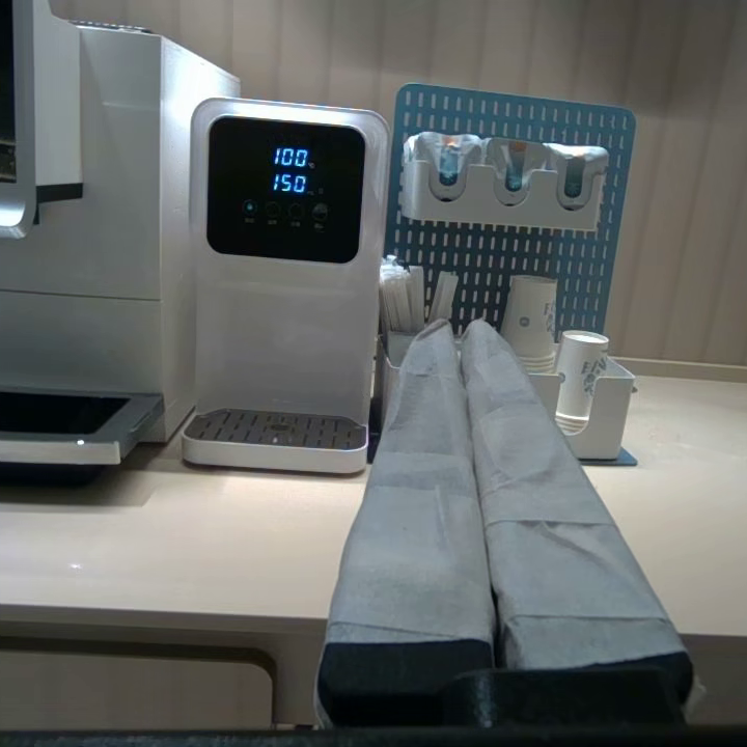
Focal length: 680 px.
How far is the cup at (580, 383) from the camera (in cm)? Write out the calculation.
Real span ≈ 9.9 cm
Endpoints: (578, 419), (583, 331)
Span in the image = √((583 - 578)² + (419 - 331)²) = 88 px
Distance = focal length × real span / span in the image = 680 × 9.9 / 88 = 76.5 cm
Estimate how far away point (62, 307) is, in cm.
65.5
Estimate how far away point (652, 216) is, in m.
1.099
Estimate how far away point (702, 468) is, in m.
0.797
